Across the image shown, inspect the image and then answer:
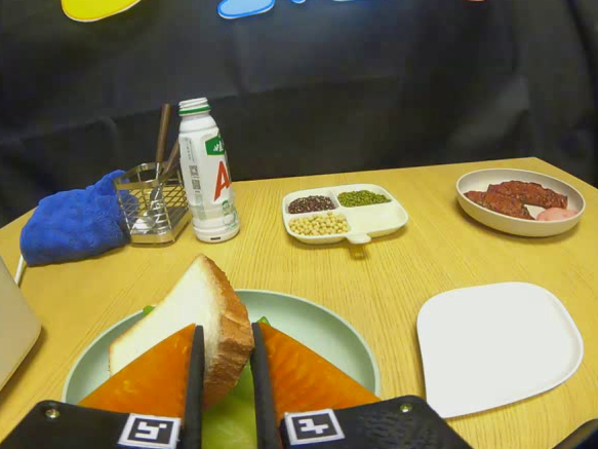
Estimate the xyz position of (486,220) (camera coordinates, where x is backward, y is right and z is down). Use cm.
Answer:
(-38.3, 25.1, 0.3)

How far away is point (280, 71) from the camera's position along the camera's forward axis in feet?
1.769

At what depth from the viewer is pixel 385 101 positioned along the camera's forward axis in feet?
1.859

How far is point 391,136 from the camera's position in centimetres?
60.4

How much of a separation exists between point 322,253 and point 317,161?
299mm

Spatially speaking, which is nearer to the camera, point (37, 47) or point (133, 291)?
point (133, 291)

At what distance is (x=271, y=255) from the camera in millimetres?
396

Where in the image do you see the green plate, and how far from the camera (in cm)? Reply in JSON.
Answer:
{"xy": [324, 326], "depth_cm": 24.7}

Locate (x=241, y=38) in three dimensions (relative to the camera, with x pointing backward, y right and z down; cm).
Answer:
(-50.7, -8.9, -38.7)

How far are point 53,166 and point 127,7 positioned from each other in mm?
476

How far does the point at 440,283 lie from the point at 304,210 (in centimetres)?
23.7

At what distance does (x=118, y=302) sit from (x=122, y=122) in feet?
1.560

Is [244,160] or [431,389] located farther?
[244,160]

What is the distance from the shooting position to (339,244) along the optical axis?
1.337 feet

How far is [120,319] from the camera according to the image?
281 millimetres

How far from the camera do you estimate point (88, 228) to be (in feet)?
1.270

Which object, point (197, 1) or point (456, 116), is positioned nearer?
point (197, 1)

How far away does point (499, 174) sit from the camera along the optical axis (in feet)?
1.587
